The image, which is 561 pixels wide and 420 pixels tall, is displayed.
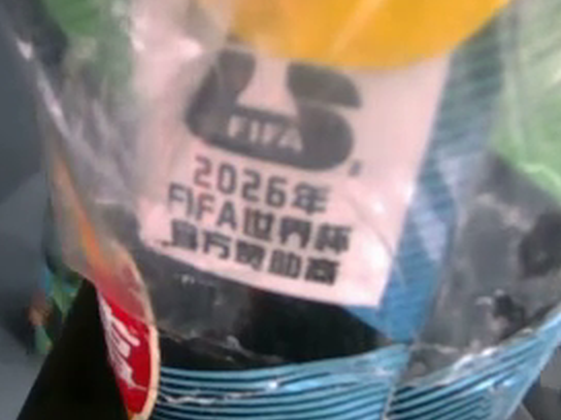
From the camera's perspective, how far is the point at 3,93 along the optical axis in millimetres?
494

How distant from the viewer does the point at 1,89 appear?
0.498 metres

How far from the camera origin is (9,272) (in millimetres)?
365

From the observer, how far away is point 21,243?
38.6cm
